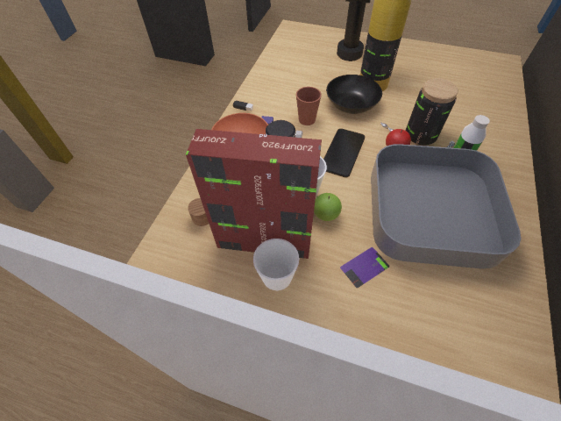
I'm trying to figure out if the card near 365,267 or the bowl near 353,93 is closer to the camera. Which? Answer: the card
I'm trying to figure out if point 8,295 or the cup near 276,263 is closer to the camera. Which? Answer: the cup near 276,263
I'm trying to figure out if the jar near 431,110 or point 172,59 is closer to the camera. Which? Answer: the jar near 431,110
